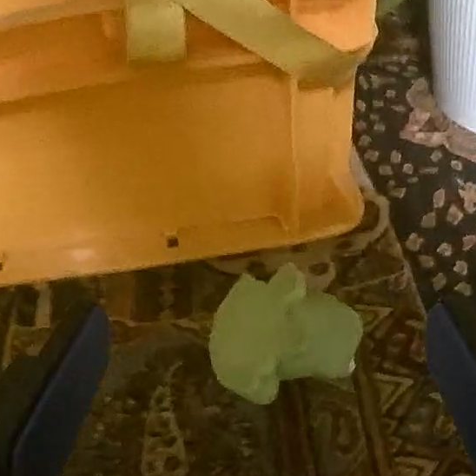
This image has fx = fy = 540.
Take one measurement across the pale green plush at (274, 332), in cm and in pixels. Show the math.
Real size ≈ 6.2 cm
Opposite edges: (209, 354), (352, 308)
Size in the image = √((352 − 209)² + (354 − 308)²) = 150 px
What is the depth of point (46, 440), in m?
0.074
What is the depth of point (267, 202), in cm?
26.7
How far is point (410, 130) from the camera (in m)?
0.353
